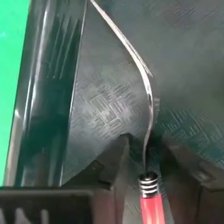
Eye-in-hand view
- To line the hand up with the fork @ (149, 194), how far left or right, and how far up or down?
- right: 0.0 centimetres, then down: 2.2 centimetres
